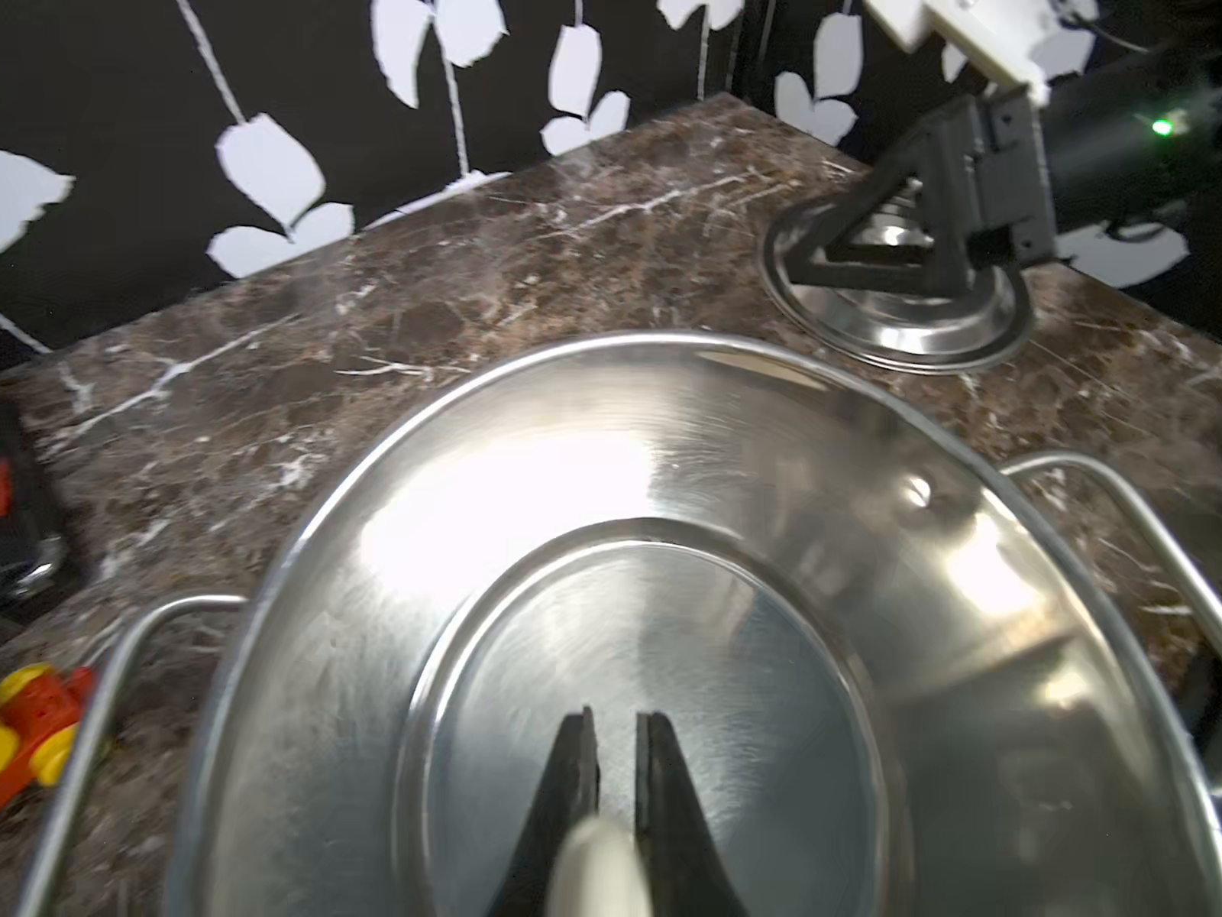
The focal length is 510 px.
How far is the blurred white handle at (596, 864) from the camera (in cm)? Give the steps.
Physical size ≈ 1.1 cm
Endpoints: (555, 864), (642, 864)
Size in pixels = 642 − 555 = 87 px
Depth = focal length × physical size ÷ size in pixels = 510 × 1.1 ÷ 87 = 6.4 cm
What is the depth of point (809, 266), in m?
0.244
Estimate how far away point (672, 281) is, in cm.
50.7
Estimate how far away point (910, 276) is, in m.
0.218
